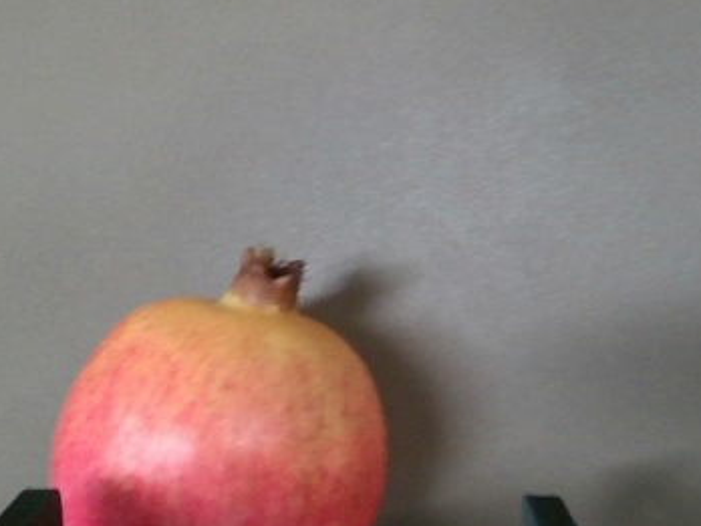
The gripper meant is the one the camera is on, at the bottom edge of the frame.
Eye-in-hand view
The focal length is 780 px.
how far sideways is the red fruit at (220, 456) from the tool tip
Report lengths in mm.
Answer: Left 14mm.
